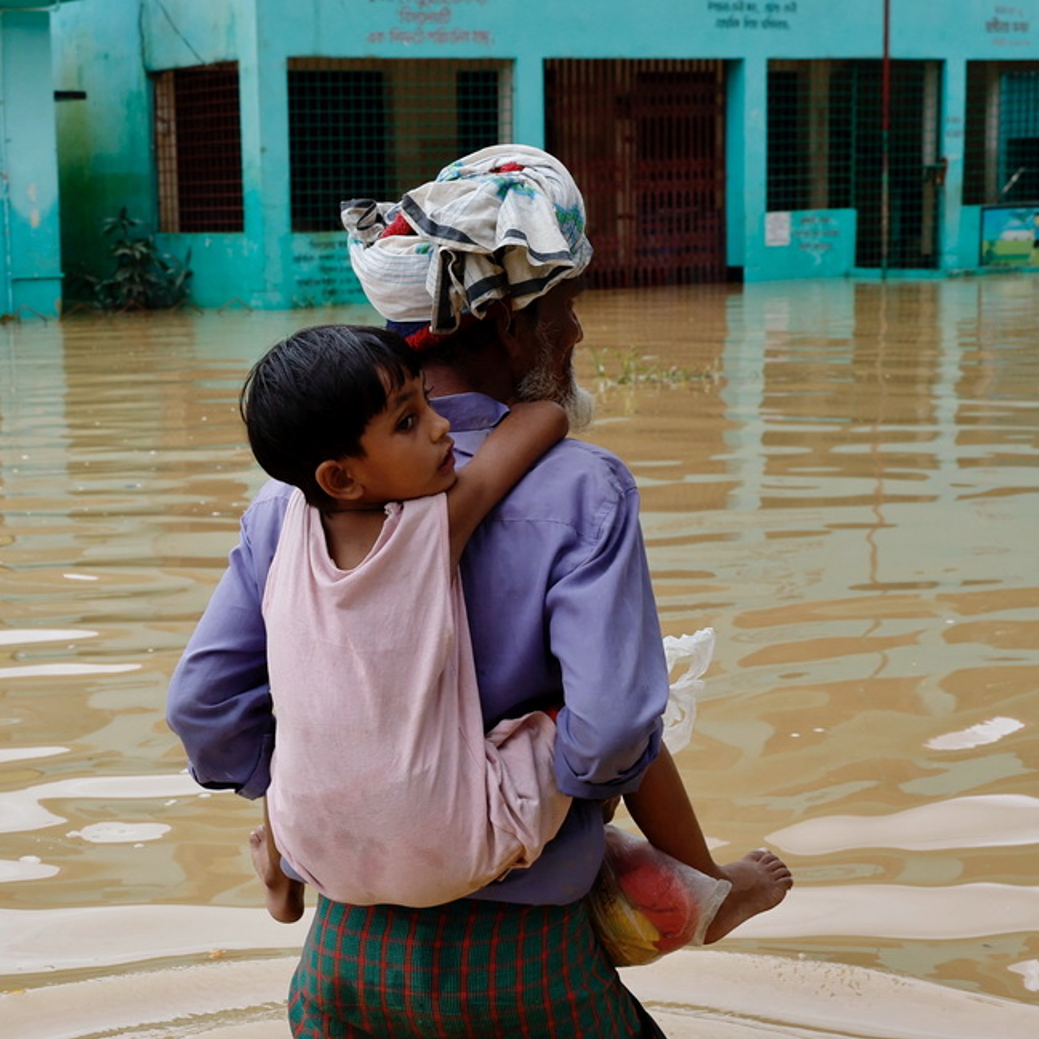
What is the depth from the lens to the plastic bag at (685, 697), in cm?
241.6
